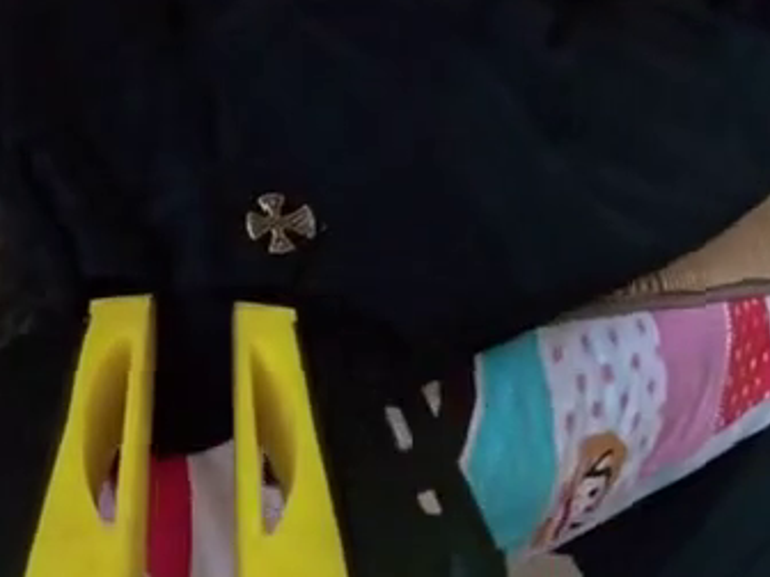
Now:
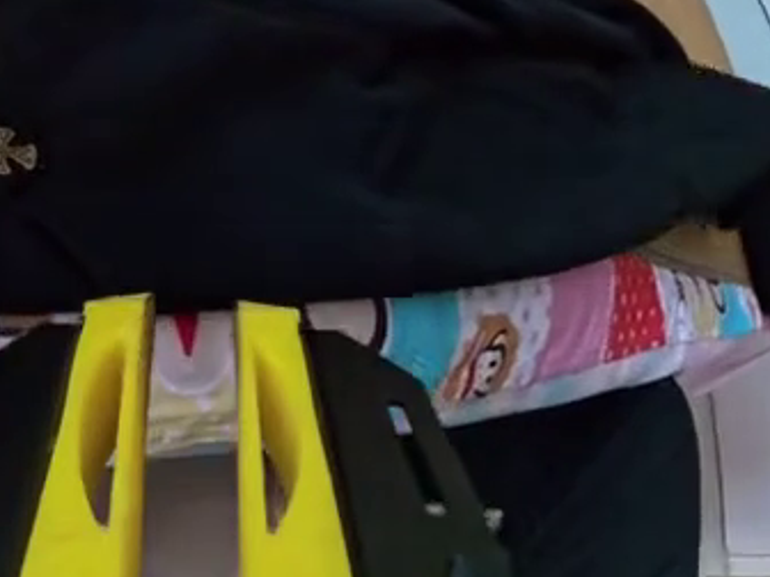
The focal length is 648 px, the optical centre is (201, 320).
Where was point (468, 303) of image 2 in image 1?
[570, 427]
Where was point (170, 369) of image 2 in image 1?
out of view
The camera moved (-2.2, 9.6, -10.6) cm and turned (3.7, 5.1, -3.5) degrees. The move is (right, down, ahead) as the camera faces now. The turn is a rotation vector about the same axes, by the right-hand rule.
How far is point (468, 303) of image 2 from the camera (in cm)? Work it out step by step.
Match in image 1: (570, 427)
Lens distortion: too large to triangulate
Depth ~ 41.7 cm
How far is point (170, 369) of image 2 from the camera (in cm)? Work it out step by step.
Match in image 1: out of view, so can't triangulate
Depth ~ 30.3 cm
